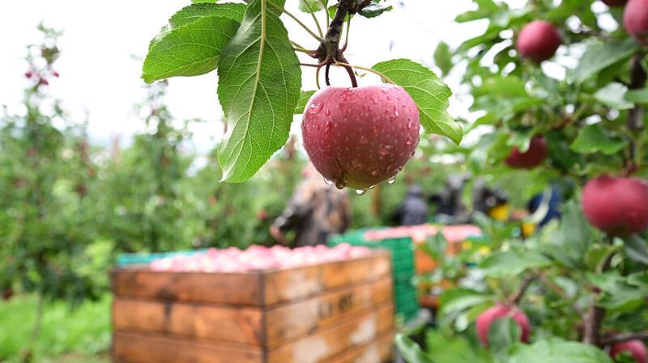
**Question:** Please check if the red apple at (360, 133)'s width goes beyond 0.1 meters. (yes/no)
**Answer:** No.

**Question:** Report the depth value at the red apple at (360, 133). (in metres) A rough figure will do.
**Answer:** About 0.44 meters.

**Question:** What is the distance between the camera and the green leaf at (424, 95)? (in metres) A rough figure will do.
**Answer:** About 0.44 meters.

